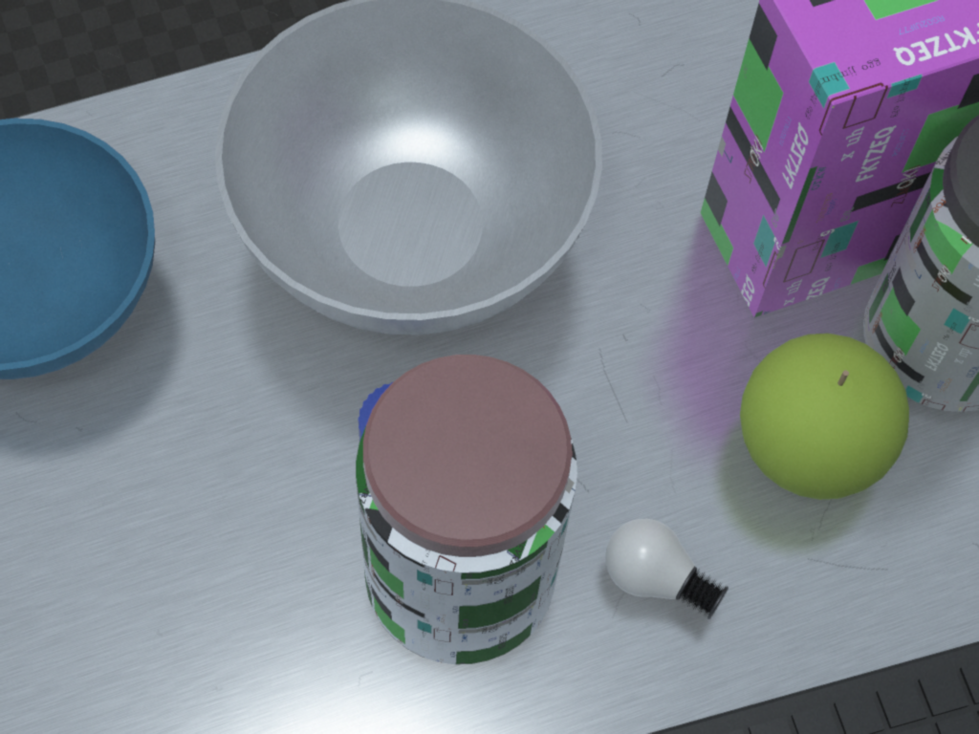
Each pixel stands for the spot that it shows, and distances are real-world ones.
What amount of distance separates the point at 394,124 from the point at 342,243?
67 mm

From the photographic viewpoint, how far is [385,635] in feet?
2.46

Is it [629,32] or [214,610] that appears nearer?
[214,610]

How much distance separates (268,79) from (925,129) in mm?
298

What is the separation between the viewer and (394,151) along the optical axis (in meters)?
0.85

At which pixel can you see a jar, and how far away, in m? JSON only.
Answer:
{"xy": [464, 507], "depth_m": 0.622}

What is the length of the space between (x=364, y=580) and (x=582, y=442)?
0.385 ft

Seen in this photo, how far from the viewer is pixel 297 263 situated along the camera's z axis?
31.73 inches

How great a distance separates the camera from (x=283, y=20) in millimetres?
1933

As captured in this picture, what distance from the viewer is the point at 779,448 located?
29.15 inches

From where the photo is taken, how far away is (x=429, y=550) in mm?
627

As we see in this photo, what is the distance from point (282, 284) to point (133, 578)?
0.14 metres

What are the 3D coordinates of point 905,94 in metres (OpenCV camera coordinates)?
(0.162, -0.106, 0.679)

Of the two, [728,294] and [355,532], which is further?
[728,294]

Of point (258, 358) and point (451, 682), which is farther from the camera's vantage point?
point (258, 358)

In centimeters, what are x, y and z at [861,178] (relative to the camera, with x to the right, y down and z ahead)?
(15.6, -7.9, 73.1)

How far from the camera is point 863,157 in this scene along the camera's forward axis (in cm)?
71.4

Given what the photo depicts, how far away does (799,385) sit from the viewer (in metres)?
0.74
